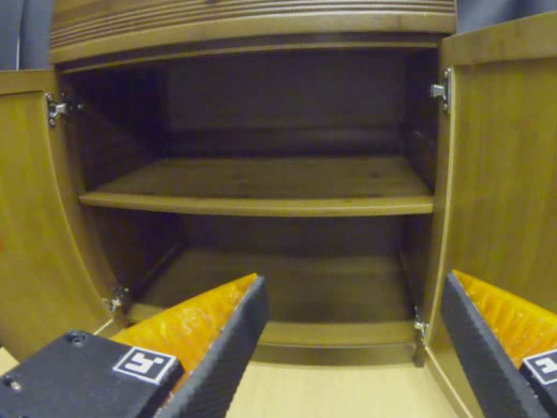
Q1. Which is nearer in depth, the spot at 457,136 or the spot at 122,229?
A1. The spot at 457,136.

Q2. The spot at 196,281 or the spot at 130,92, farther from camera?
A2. The spot at 196,281.

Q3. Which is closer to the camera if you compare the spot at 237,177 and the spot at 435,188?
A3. The spot at 435,188.

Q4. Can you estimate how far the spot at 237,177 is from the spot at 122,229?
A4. Approx. 29.3cm.

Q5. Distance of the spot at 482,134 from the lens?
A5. Approx. 25.5cm.

